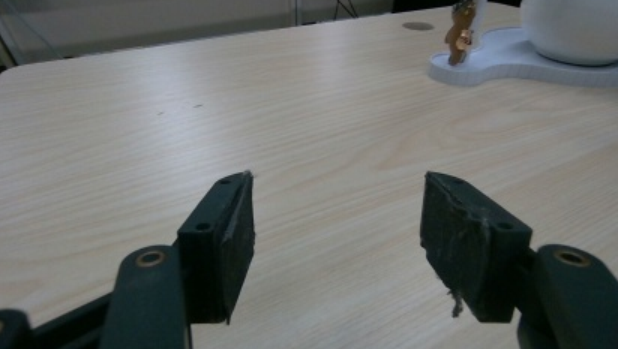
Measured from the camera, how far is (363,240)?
0.172 m

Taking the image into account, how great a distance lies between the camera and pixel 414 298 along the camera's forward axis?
5.75 inches

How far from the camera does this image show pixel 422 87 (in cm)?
32.3

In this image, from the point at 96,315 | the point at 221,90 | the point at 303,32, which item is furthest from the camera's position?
the point at 303,32

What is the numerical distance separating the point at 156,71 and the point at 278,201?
0.252 metres

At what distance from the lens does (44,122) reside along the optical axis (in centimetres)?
26.5

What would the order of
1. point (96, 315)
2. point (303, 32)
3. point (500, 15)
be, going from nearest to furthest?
point (96, 315) → point (303, 32) → point (500, 15)

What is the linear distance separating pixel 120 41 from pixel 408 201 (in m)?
1.484

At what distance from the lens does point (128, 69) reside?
1.165 ft

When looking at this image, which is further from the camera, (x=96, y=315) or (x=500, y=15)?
(x=500, y=15)

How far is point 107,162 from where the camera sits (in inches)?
8.78

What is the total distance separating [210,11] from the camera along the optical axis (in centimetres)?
137.6

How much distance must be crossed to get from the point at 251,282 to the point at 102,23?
146.6cm

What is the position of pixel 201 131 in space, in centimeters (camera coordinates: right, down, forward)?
(-8.4, -3.4, 25.7)

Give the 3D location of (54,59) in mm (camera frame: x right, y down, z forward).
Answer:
(-971, -442, 1240)

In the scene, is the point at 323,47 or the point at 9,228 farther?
the point at 323,47

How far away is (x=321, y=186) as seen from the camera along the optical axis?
0.206 m

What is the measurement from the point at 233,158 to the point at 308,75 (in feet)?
0.525

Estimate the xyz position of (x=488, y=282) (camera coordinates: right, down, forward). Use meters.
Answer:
(0.040, 0.024, 0.072)

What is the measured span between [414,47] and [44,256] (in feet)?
1.404

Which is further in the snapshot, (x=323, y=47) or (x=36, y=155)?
(x=323, y=47)

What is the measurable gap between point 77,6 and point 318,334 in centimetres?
149.8

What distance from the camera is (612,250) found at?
167 mm
